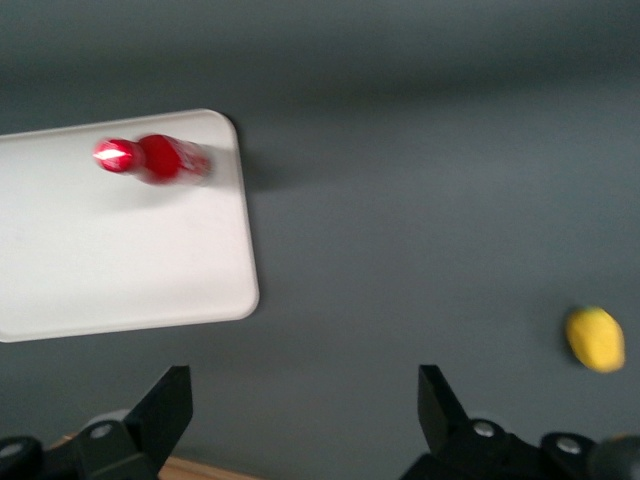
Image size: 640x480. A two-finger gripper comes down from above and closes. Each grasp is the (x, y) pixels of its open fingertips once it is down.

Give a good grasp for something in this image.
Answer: [[142, 188], [144, 130]]

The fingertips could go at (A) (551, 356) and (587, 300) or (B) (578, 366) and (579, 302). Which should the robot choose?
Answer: B

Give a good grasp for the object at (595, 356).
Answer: [[573, 363], [608, 307]]

